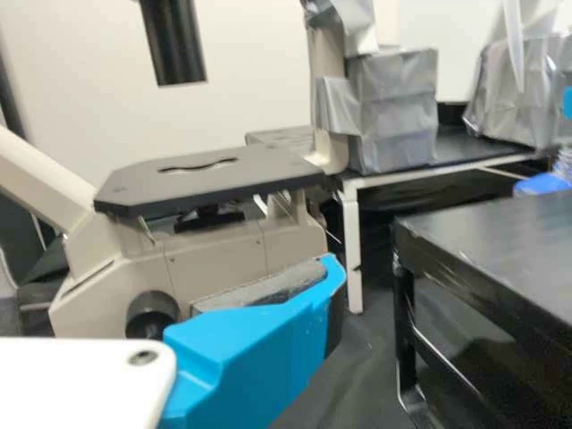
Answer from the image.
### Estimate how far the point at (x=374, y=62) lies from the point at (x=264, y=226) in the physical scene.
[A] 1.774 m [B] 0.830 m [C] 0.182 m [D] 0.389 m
C

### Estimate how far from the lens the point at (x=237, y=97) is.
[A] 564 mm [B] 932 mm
B

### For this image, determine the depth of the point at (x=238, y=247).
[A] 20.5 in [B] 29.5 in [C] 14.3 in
C

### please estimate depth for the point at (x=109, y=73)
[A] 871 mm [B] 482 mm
A

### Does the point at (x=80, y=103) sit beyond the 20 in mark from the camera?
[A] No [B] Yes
B

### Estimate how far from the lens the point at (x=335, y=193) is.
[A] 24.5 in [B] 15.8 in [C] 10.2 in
B

